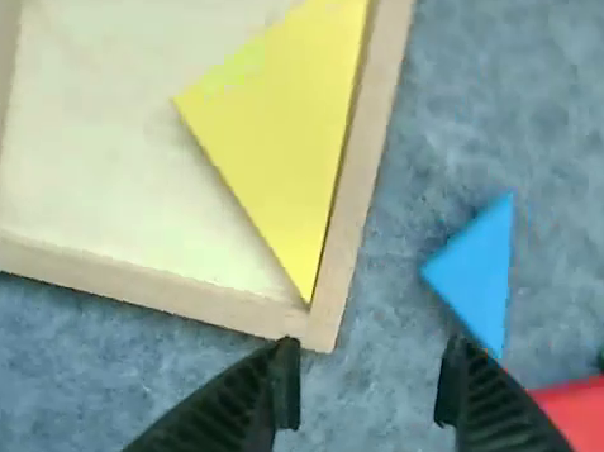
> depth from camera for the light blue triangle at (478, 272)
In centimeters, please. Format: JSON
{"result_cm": 15.7}
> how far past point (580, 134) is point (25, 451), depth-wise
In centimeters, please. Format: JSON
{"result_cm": 2.9}
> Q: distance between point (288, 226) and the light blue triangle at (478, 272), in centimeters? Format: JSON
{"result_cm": 5.5}
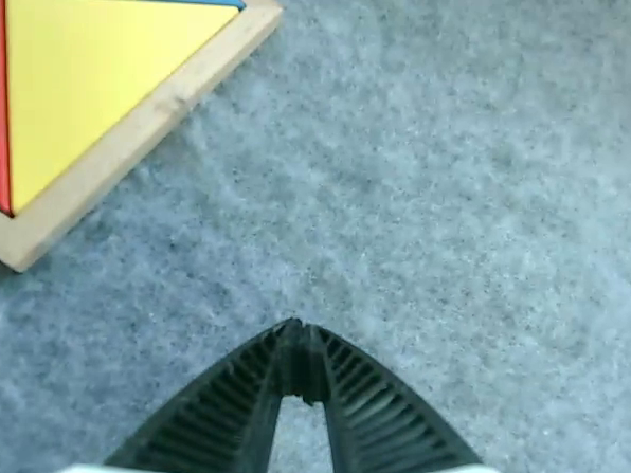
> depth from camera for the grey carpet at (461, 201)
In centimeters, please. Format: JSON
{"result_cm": 17.4}
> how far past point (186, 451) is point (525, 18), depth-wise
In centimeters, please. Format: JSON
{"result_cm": 12.5}
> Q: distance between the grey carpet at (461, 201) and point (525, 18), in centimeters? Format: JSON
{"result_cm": 9.7}
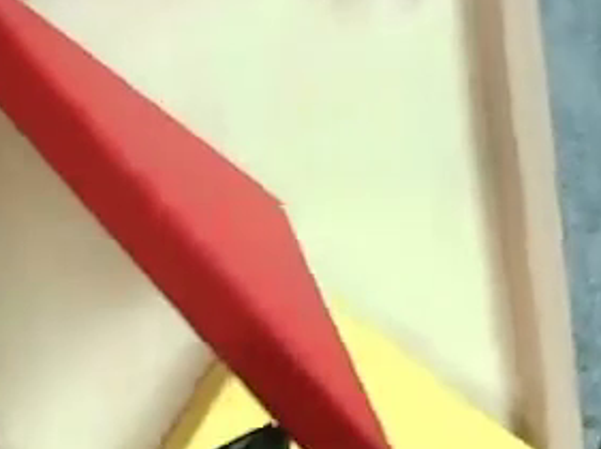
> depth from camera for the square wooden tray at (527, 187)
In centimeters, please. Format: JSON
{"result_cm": 19.9}
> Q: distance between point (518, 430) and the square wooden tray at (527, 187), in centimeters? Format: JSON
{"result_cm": 5.3}
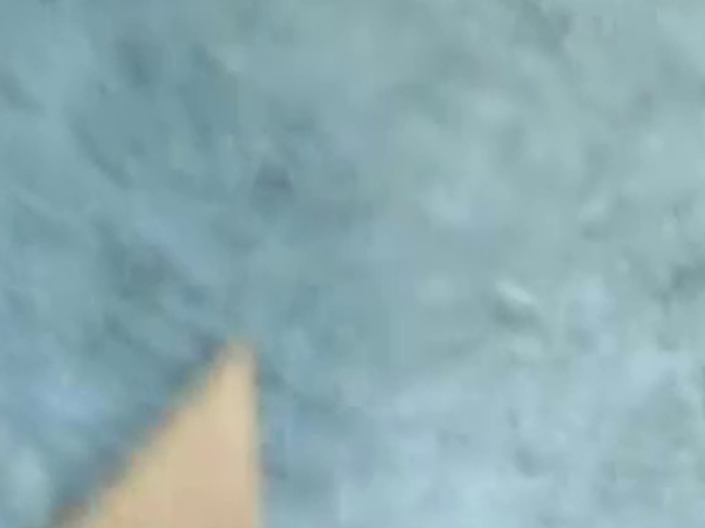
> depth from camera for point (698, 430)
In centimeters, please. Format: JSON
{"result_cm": 13.1}
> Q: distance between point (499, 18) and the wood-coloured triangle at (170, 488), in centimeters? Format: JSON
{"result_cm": 6.4}
